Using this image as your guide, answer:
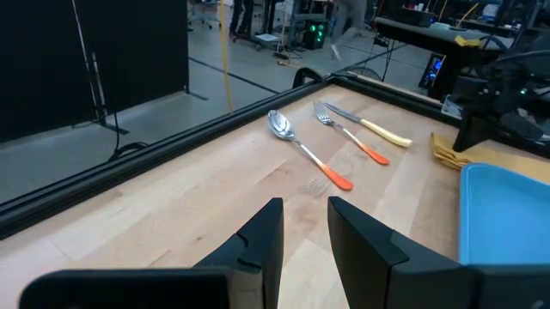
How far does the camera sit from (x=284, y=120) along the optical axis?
0.490m

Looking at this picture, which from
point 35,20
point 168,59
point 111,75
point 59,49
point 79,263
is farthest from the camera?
point 168,59

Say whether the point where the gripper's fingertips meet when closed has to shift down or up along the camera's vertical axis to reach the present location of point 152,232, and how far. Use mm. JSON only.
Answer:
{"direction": "down", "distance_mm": 57}

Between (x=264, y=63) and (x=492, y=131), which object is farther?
(x=264, y=63)

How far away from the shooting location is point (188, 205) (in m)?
0.320

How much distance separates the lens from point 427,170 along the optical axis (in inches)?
18.36

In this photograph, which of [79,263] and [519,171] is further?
[519,171]

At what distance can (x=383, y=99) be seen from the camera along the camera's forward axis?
71.9 centimetres

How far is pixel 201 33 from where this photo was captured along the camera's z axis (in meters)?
4.453

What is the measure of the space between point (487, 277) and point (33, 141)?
221.4cm

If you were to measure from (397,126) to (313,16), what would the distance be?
4.414m

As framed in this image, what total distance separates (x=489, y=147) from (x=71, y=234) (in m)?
0.731

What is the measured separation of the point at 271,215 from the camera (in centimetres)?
8.8

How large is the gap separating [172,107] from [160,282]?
2.477m

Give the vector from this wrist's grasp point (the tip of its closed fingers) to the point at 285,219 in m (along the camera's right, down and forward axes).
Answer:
(0.000, 0.054, 0.216)

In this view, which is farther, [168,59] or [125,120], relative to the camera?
[168,59]

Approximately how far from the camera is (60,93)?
5.560 feet

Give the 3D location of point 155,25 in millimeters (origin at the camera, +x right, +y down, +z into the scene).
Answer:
(-963, -1047, 2189)

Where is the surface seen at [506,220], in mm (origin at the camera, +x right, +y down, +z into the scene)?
(321, 88, 386)

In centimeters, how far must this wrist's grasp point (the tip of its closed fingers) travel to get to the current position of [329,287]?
18.9

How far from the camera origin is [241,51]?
13.002 feet

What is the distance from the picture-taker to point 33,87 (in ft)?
5.108

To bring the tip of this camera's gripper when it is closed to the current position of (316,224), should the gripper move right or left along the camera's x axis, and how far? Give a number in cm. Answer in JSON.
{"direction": "right", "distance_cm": 3.6}

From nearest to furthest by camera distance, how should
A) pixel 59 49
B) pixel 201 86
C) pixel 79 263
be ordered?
pixel 79 263, pixel 59 49, pixel 201 86

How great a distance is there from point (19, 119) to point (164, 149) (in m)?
1.744

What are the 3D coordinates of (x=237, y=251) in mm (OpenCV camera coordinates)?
(-9, 22, 65)

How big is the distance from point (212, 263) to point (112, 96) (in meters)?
2.336
